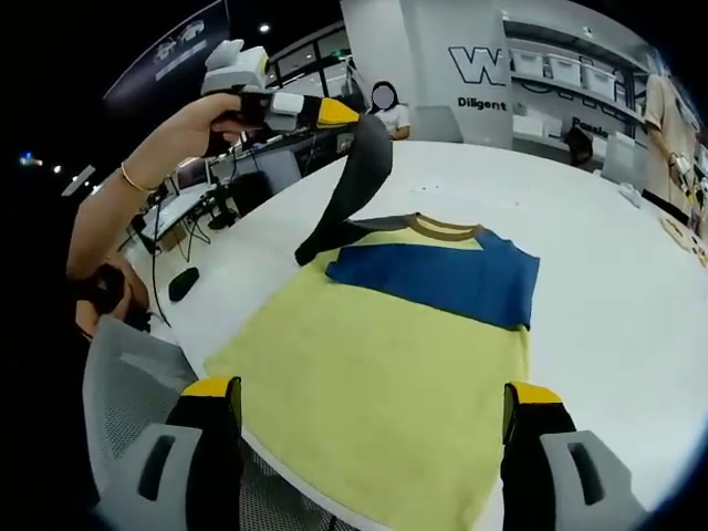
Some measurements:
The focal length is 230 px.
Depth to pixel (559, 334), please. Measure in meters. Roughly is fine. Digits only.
0.20
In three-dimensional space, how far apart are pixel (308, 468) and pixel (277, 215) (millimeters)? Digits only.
574
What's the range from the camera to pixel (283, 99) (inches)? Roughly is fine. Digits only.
6
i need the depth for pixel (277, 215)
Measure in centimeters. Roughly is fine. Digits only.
58
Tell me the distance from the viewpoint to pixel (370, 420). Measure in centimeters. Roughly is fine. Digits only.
19
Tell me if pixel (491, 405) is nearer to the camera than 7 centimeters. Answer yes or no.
no
